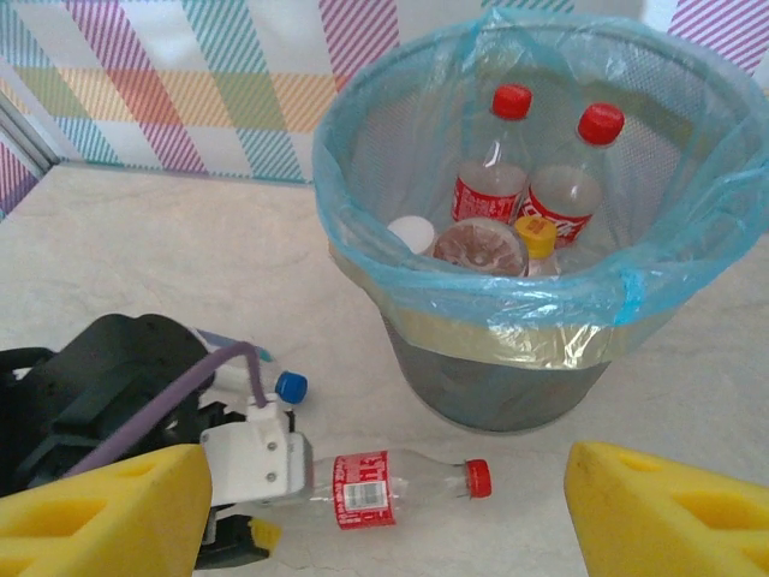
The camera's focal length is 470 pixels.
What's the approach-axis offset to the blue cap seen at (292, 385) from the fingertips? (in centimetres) Around 32 cm to go.
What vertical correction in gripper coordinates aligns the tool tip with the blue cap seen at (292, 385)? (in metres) Move 0.23 m down.
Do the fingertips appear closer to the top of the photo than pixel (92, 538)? Yes.
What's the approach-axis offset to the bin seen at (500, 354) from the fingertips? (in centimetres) Around 13 cm to go.
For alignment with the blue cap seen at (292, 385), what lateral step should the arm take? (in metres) Close to 0.09 m left.
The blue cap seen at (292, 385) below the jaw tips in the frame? No.
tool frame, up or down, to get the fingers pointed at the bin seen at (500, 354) Move down.
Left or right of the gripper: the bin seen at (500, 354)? Right, no doubt.
